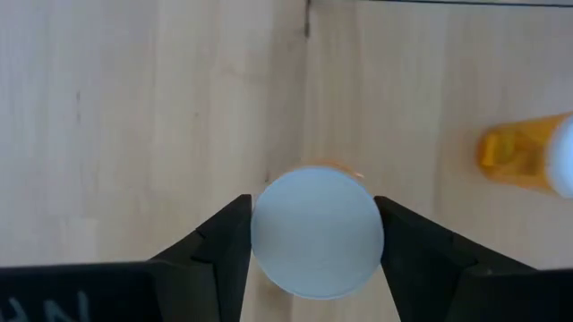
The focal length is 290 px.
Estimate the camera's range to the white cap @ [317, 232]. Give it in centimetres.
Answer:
9.4 centimetres.
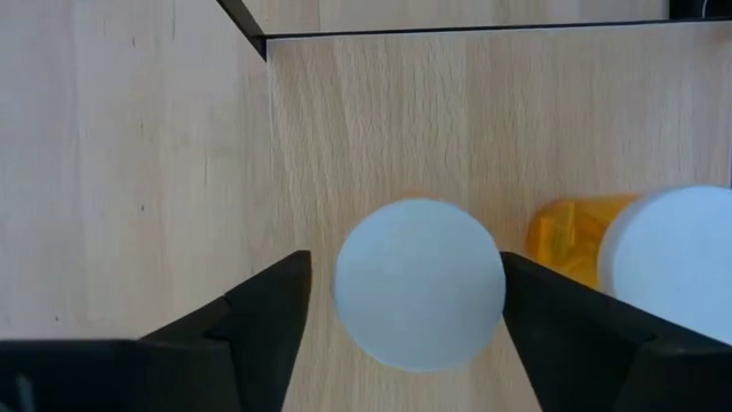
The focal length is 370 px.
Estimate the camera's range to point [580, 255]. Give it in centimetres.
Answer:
14.4 centimetres.
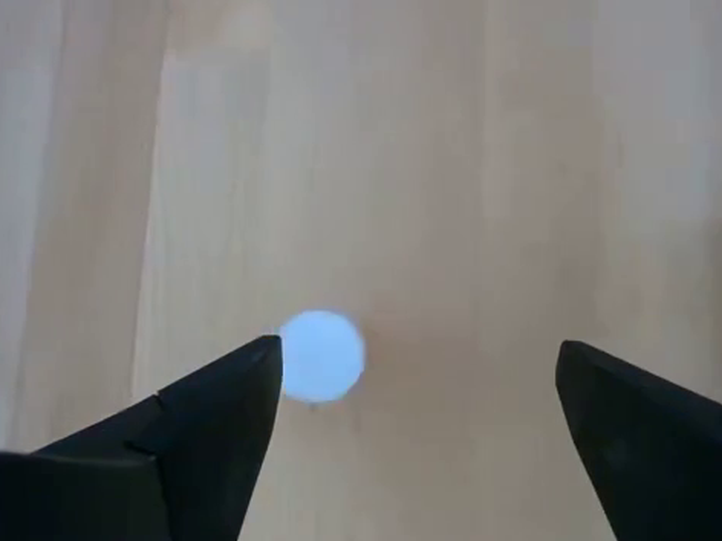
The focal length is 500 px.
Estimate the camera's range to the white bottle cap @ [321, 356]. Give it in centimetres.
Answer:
13.9 centimetres.
